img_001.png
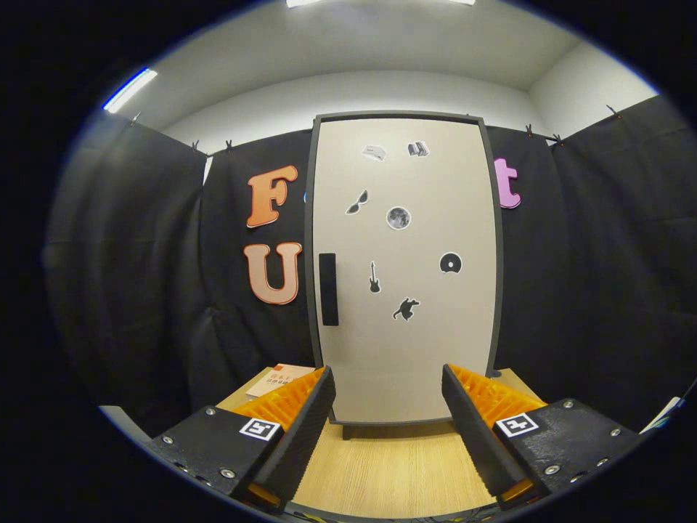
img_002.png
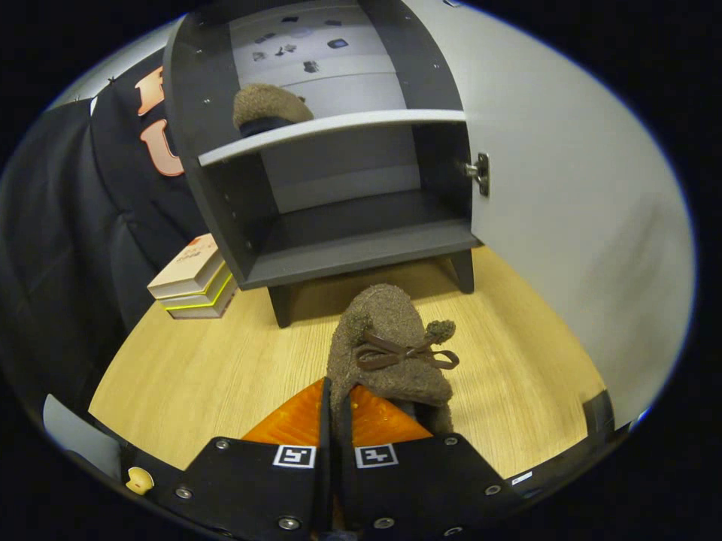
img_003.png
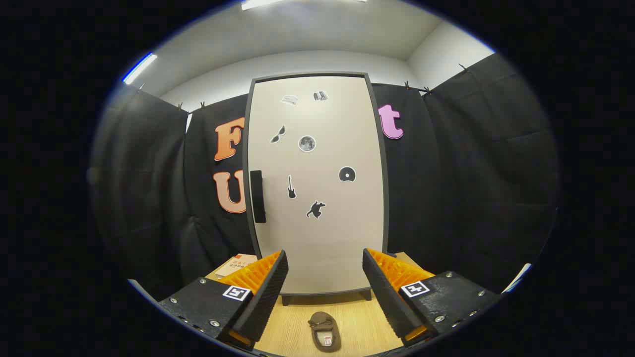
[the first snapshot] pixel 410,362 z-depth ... 43.2 centimetres.
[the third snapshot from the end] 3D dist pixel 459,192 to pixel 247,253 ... 107.4 centimetres.
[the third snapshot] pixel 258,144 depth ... 40.0 centimetres.
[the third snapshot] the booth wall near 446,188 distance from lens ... 88.2 centimetres.
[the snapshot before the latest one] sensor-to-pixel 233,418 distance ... 23.3 centimetres.
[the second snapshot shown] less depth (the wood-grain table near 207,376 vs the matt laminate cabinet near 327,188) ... The wood-grain table.
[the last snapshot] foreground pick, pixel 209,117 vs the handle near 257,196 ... The handle near 257,196.
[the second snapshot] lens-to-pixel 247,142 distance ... 21.0 centimetres.
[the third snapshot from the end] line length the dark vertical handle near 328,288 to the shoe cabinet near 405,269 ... 14.7 centimetres.
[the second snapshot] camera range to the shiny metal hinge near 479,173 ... 24.6 centimetres.
